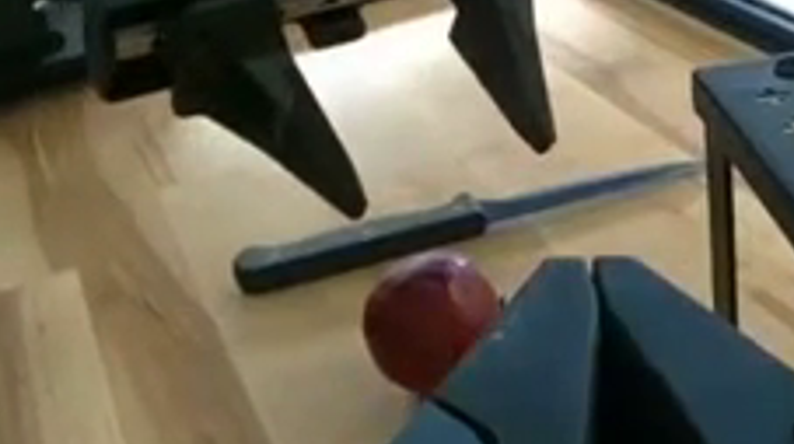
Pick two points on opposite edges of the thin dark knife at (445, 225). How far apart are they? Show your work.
Actual span ≈ 19.9 cm
Edge pixels: (237, 275), (683, 170)
Apparent span = sqrt((683 - 237)^2 + (275 - 170)^2) = 458 px
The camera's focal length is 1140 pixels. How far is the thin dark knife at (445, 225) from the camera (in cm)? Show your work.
Distance = focal length * actual span / apparent span = 1140 * 19.9 / 458 = 49.5 cm
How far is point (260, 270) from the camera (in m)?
0.462
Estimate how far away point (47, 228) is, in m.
0.533
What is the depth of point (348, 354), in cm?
42.2
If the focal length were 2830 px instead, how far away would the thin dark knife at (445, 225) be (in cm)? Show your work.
Distance = focal length * actual span / apparent span = 2830 * 19.9 / 458 = 123.0 cm
